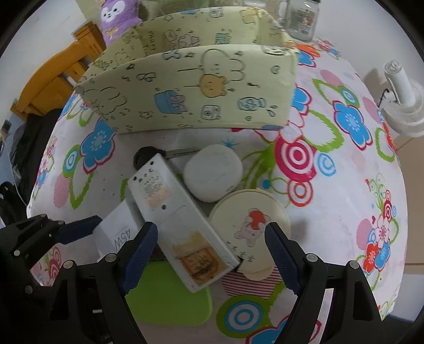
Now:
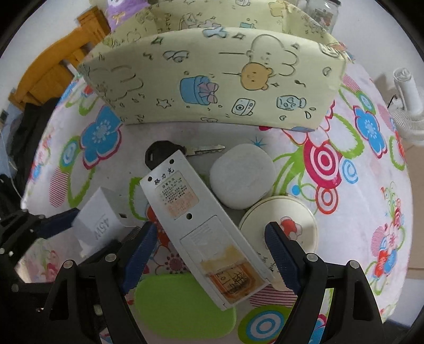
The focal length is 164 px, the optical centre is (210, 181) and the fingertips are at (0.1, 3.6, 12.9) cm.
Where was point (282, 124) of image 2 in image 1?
[250, 124]
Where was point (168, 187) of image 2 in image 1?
[148, 184]
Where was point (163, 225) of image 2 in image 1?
[144, 216]
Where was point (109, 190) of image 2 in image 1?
[105, 191]
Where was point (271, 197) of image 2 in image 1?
[239, 190]
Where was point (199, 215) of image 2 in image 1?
[171, 206]
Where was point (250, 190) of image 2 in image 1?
[217, 184]
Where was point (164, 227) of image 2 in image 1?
[144, 218]
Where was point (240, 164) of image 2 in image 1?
[209, 162]
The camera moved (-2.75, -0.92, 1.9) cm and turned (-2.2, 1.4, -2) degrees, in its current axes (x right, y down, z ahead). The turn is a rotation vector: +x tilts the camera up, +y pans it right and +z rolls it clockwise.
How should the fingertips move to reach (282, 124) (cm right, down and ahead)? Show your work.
Match in image 1: (250, 124)
Lens distortion: too large to triangulate
Depth: about 13.3 cm
Right of the camera: about 6.6 cm
Down from the camera: about -5.2 cm
From the fingertips = (right, down, depth) - fingertips = (6.6, -5.2, 13.3) - (0.1, 3.6, 12.9) = (6.5, -8.8, 0.4) cm
Between the fingers? no
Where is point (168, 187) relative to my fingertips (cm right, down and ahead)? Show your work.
Match in image 1: (148, 184)
Lens distortion: too large to triangulate
Depth: about 12.0 cm
Right of the camera = (x - centre x) * depth / focal length = (168 - 210) * 12.0 / 164 = -3.1 cm
Down from the camera = (y - centre y) * depth / focal length = (187 - 181) * 12.0 / 164 = 0.4 cm
From the fingertips = (right, down, depth) - fingertips = (-3.1, 0.4, 12.0) - (0.1, 3.6, 12.9) = (-3.2, -3.2, -0.9) cm
Between the fingers? no
